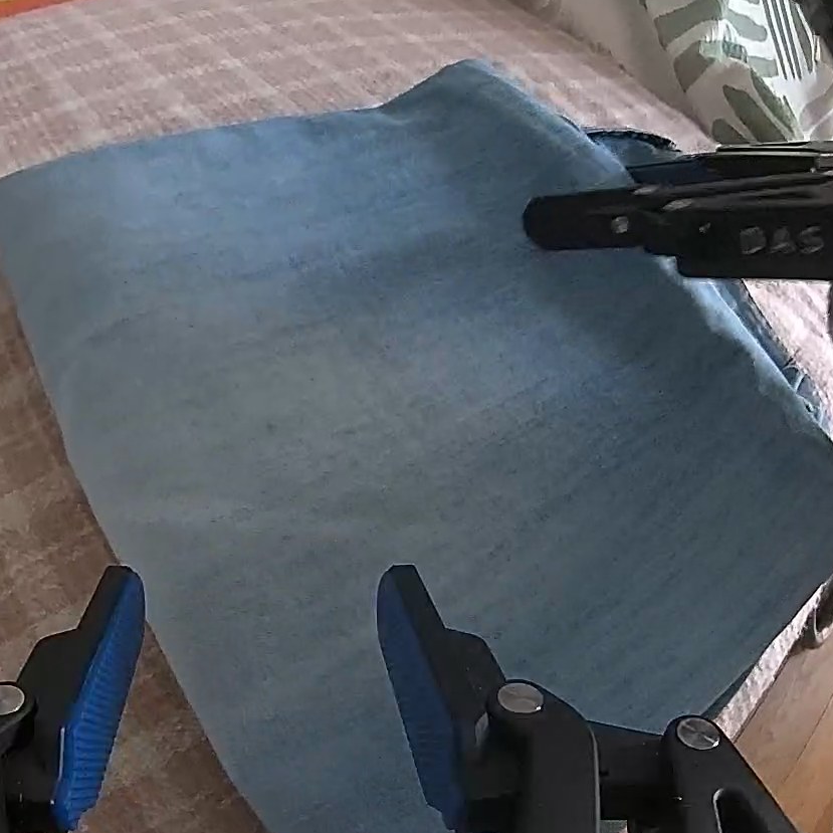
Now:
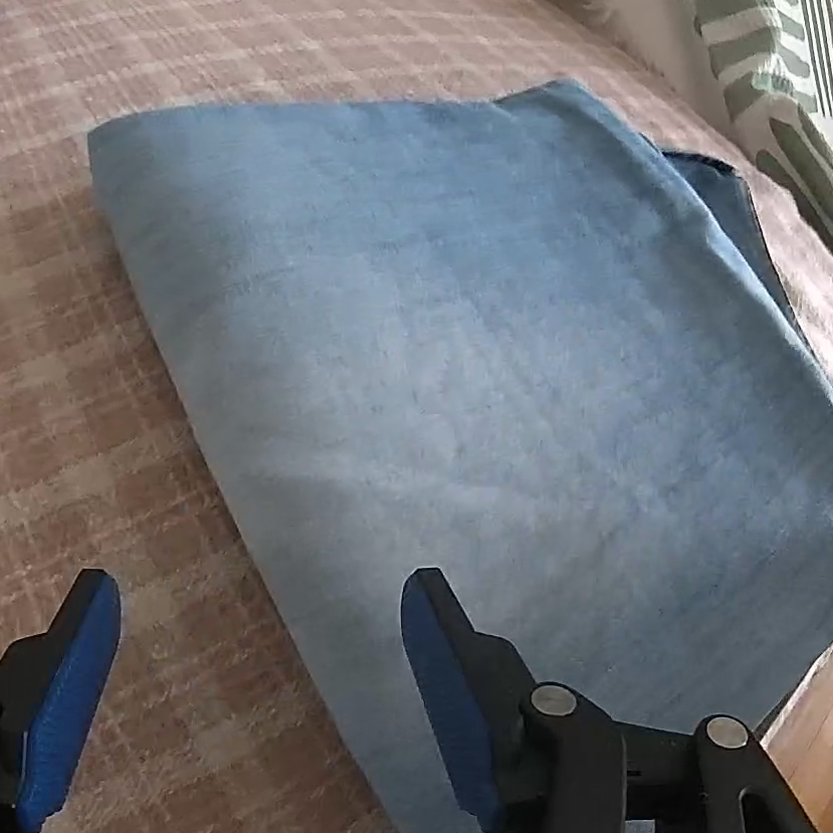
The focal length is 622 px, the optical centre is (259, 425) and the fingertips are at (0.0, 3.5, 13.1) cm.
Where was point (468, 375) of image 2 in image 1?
[330, 402]
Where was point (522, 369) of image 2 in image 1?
[391, 390]
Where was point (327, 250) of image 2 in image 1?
[183, 290]
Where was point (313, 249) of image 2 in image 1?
[169, 291]
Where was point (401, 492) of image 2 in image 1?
[252, 529]
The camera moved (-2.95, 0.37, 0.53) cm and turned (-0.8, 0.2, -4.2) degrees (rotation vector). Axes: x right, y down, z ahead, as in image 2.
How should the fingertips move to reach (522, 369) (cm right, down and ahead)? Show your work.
Match in image 1: (391, 390)
Lens distortion: too large to triangulate
Depth ≈ 16.4 cm
Right of the camera ≈ 7.4 cm
Down from the camera ≈ -1.6 cm
Offset = (right, down, depth) − fingertips = (7.4, -1.6, 16.4) − (0.0, 3.5, 13.1) = (7.4, -5.1, 3.3) cm
Would the fingertips close on that exact spot? no
